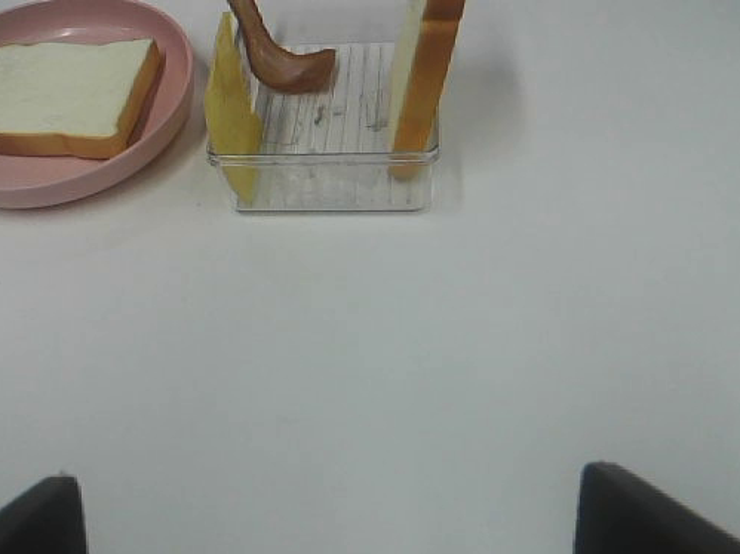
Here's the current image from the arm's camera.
To touch the bread near (48, 97), the robot must shift its gripper 17 cm left, 4 cm up and 41 cm forward.
